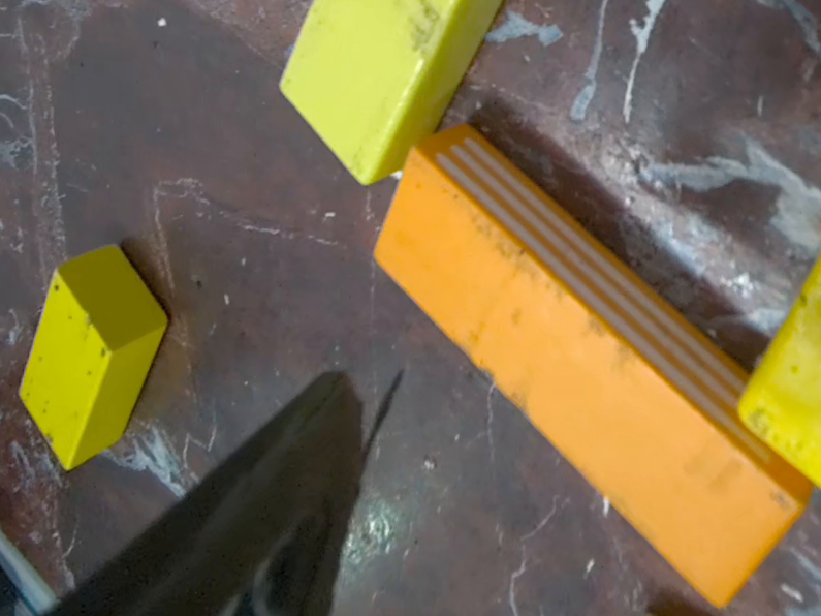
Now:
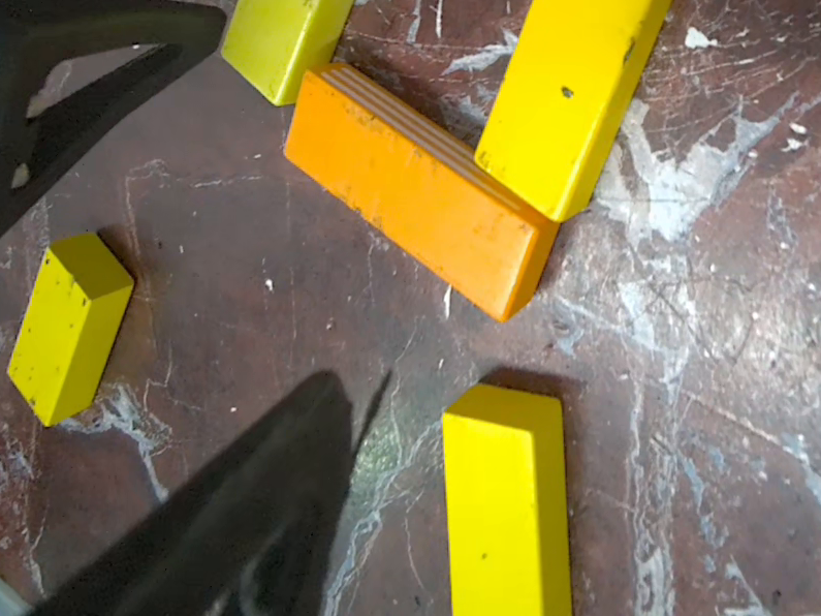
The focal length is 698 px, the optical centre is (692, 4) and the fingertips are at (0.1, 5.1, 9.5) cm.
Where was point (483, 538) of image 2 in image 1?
out of view
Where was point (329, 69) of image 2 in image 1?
[447, 145]
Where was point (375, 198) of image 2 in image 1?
[514, 368]
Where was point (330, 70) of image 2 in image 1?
[449, 148]
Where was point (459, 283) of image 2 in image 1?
[637, 516]
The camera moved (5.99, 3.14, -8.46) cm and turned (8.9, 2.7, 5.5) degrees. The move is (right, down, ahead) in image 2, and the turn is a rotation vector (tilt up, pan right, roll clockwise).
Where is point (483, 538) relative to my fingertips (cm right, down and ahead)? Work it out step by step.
Match in image 1: out of view, so can't triangulate
Estimated depth: about 18.9 cm
Right of the camera: about -5.6 cm
Down from the camera: about 13.5 cm
From the fingertips = (right, down, depth) - fingertips = (-5.6, 13.5, 18.9) - (0.1, 5.1, 9.5) = (-5.7, 8.4, 9.4) cm
Between the fingers? no
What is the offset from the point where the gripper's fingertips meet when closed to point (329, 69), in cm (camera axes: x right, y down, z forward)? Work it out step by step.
Match in image 1: (447, 145)
Lens distortion: small
With the camera's turn undone = (447, 145) rotated by (-8.9, -2.7, -5.5) degrees = (418, 293)
Shift in y = 293 - 69 = 224 px
Pixels from centre = 293 - 4 = 289 px
Depth = (focal length * move down - pixels from centre * move ahead) / shift = (698 * 3.14 - 289 * (-8.46)) / 224 = (2191.72 - (-2444.94)) / 224 = 4636.66 / 224 = 20.7 cm
Right of the camera = (x - centre x) * depth / focal length = (329 - 692) * 20.7 / 698 = -10.8 cm
Down from the camera = (y - centre y) * depth / focal length = (69 - 4) * 20.7 / 698 = 1.9 cm
From the fingertips = (right, down, depth) - fingertips = (-10.8, 1.9, 20.7) - (0.1, 5.1, 9.5) = (-10.9, -3.2, 11.2) cm
Between the fingers? no
